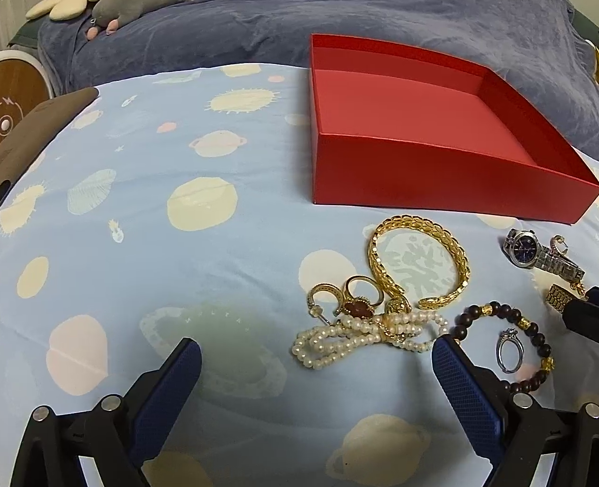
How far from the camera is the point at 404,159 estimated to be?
0.470ft

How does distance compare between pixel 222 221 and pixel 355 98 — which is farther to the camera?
pixel 355 98

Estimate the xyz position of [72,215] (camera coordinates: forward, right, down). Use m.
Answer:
(0.165, -0.167, -0.023)

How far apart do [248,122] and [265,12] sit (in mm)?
663

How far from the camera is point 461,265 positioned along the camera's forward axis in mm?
148

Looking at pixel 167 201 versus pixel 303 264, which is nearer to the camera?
pixel 303 264

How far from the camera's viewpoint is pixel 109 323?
122 millimetres

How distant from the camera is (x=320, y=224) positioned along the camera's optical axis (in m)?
0.163

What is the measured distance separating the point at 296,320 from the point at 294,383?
0.029 m

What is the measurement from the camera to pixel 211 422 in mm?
100

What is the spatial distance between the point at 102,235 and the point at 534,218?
0.309 m

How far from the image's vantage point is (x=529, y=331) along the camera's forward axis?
0.122 m

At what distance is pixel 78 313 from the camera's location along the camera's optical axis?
12.3 cm

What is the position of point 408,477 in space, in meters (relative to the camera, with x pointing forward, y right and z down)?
(0.085, 0.044, 0.096)

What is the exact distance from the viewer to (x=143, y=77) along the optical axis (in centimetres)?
31.8

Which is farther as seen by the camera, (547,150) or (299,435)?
(547,150)

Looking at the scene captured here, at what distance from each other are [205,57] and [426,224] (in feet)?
2.538
